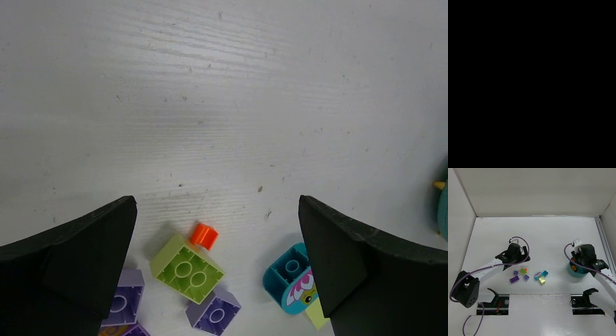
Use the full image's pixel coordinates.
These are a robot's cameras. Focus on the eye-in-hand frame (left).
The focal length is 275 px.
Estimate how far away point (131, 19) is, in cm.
16.5
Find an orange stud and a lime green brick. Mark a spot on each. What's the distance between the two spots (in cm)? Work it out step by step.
Orange stud: pixel (204, 234), depth ≈ 21.9 cm
Lime green brick: pixel (187, 269), depth ≈ 20.1 cm
Gap across the image ≈ 2.4 cm
Depth gap = 21.9 − 20.1 = 1.8 cm
Total distance = √(gap across the image² + depth gap²) = √(2.4² + 1.8²) = 3.0 cm
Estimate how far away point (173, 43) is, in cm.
17.8
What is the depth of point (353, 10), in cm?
23.1
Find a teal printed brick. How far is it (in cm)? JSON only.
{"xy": [290, 276], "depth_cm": 24.9}
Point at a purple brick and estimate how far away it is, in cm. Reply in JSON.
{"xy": [213, 313], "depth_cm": 22.6}
